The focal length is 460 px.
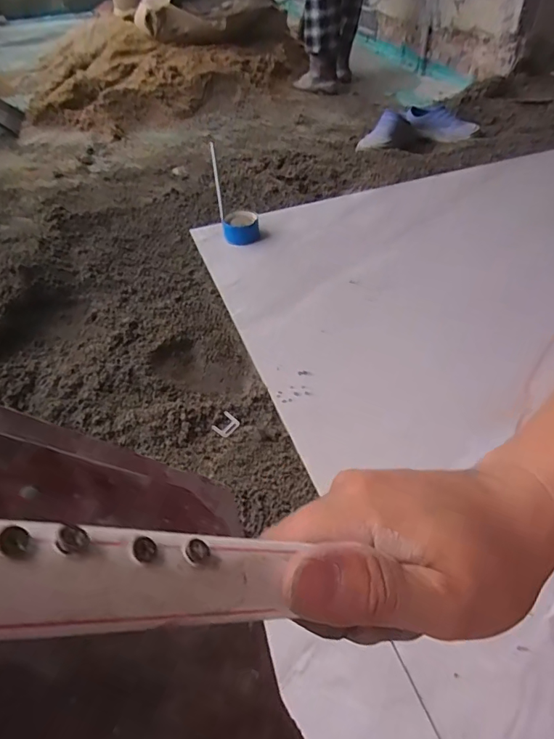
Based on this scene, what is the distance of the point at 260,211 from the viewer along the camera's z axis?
105.8 centimetres

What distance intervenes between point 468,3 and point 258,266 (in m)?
1.407

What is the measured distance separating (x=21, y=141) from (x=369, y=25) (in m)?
1.613

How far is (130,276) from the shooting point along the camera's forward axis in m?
0.903

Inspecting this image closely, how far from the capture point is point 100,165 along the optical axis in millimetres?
1486

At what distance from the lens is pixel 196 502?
0.193m

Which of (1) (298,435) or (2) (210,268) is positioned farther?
(2) (210,268)

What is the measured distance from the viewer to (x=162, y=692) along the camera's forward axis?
13.1 centimetres

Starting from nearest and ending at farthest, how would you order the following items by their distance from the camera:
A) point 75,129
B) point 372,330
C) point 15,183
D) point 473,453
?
point 473,453 < point 372,330 < point 15,183 < point 75,129

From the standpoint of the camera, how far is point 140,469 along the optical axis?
0.204 m

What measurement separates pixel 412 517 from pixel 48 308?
84.5 centimetres

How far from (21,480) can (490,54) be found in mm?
1990

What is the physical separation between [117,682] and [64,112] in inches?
79.44

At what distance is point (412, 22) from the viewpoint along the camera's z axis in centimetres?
192.3

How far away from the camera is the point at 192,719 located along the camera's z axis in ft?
0.437

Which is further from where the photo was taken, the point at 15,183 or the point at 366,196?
the point at 15,183

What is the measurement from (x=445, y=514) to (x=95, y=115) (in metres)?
1.889

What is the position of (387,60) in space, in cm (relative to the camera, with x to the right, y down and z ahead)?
(48.6, -136.1, 204.5)

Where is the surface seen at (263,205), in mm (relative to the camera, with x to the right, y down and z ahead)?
(-30, -377, 1067)

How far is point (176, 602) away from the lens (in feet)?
0.415

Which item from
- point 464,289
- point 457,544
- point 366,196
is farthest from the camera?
point 366,196

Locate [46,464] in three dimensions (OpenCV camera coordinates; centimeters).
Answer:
(-7.4, 3.0, 14.7)

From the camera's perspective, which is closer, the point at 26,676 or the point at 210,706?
the point at 26,676
